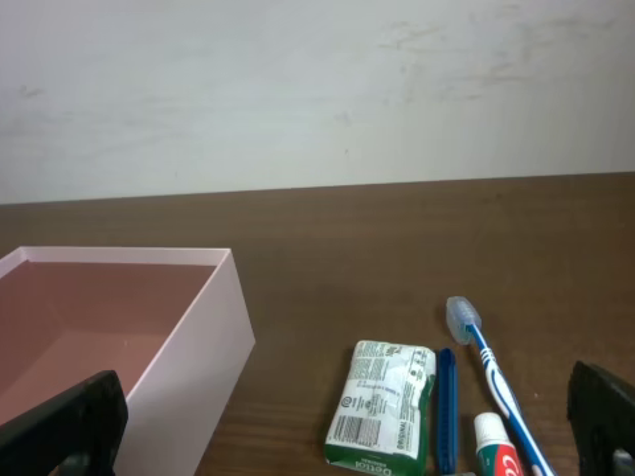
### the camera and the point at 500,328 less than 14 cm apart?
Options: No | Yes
No

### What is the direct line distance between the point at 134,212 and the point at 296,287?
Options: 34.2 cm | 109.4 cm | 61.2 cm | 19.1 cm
34.2 cm

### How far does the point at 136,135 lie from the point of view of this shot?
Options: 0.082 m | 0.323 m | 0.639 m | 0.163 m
0.639 m

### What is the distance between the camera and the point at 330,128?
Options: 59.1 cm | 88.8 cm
59.1 cm

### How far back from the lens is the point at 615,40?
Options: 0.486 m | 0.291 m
0.486 m

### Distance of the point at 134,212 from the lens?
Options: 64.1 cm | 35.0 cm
64.1 cm

